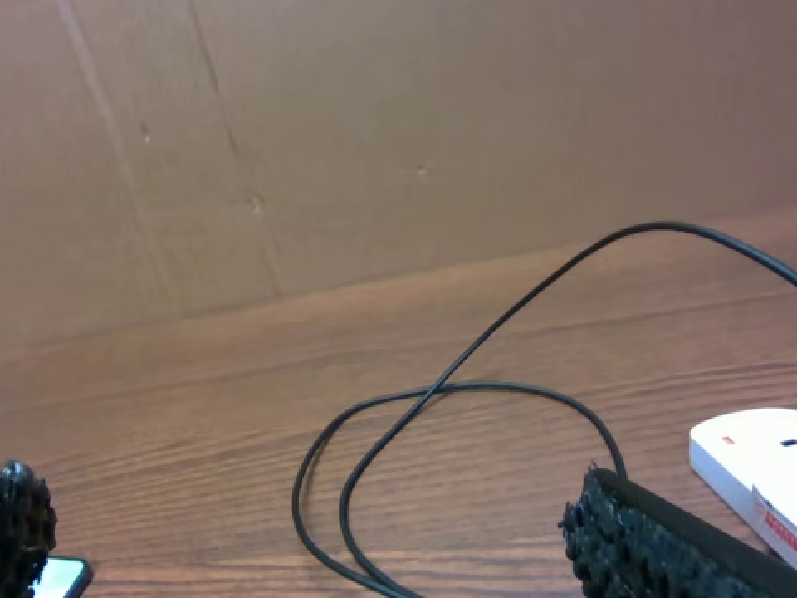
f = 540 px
the charger at (422, 396) offset from gripper (L/R) (centimetres; use signs: + is right): 8
